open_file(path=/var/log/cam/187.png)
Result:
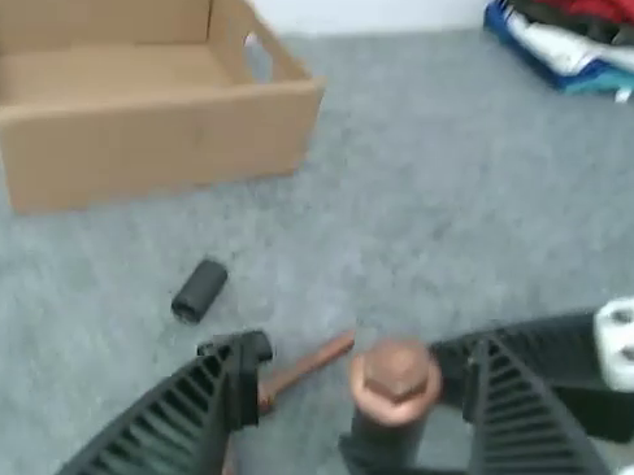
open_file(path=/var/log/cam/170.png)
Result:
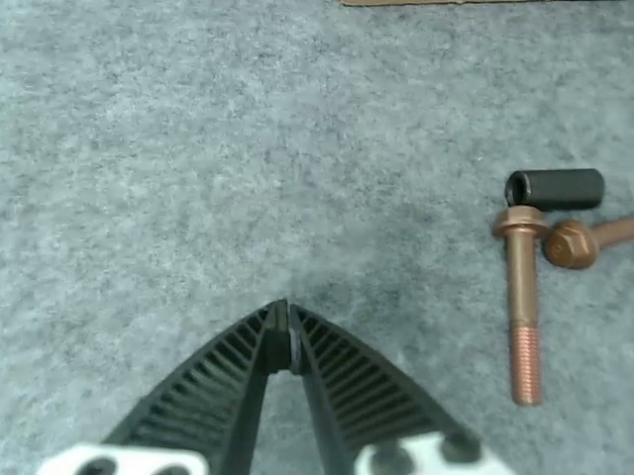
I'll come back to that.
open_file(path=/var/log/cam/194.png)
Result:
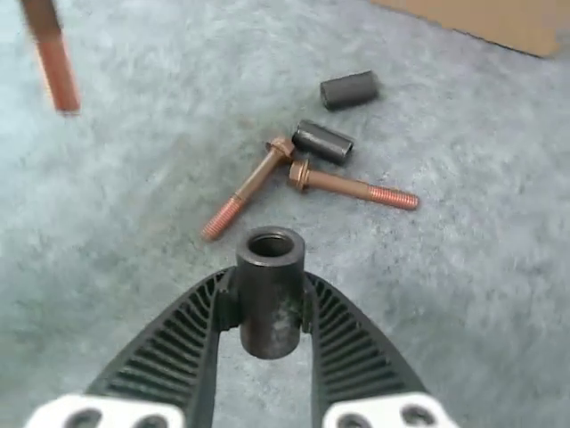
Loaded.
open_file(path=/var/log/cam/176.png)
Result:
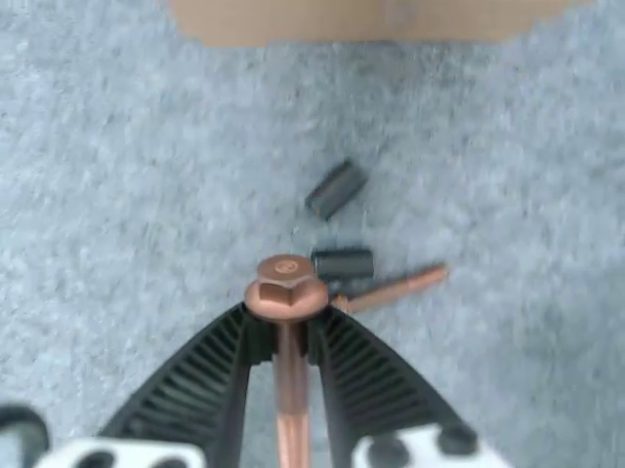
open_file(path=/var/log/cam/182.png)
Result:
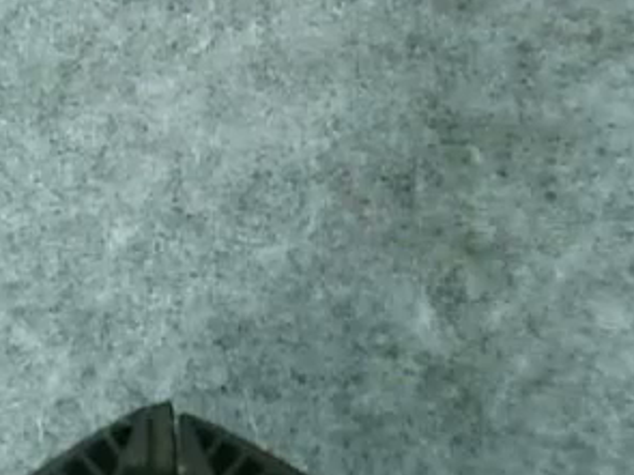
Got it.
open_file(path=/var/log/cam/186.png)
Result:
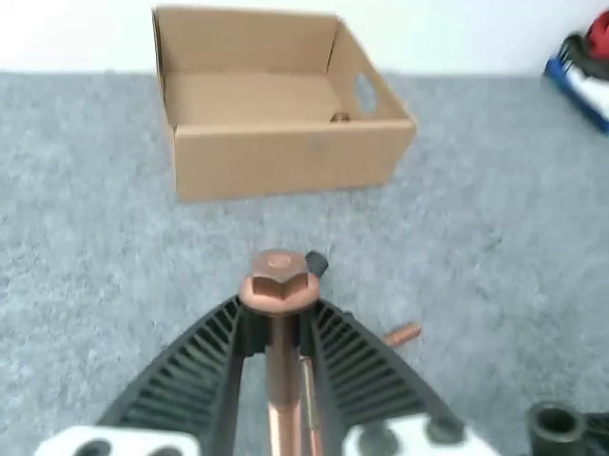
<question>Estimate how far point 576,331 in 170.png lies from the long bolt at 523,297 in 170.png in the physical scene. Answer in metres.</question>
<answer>0.028 m</answer>
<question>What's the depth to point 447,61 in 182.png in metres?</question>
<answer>0.179 m</answer>
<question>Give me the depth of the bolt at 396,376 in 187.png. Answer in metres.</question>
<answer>0.129 m</answer>
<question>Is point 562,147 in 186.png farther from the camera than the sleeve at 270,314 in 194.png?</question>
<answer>Yes</answer>
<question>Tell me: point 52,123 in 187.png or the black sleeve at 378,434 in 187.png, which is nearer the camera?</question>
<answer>The black sleeve at 378,434 in 187.png</answer>
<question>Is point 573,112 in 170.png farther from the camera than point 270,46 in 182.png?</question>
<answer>Yes</answer>
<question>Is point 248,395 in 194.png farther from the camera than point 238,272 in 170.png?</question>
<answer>Yes</answer>
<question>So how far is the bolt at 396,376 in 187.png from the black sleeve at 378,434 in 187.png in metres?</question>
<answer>0.019 m</answer>
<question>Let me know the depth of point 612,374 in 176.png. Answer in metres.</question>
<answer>0.297 m</answer>
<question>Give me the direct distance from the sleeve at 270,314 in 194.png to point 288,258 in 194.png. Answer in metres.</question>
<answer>0.018 m</answer>
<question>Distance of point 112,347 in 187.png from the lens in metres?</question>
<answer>0.284 m</answer>
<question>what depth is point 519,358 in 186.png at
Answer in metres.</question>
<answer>0.303 m</answer>
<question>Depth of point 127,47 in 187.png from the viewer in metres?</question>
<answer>0.483 m</answer>
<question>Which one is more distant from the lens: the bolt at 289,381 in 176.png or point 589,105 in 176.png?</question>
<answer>Point 589,105 in 176.png</answer>
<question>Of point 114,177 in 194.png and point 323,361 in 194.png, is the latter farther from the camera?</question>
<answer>No</answer>
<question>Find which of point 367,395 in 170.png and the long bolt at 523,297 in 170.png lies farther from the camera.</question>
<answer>The long bolt at 523,297 in 170.png</answer>
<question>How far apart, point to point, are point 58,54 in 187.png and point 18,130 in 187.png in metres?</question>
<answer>0.191 m</answer>
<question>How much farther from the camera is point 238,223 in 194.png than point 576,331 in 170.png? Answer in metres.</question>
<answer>0.060 m</answer>
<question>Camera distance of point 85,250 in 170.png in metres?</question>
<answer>0.174 m</answer>
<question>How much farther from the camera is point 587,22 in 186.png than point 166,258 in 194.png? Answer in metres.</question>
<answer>0.346 m</answer>
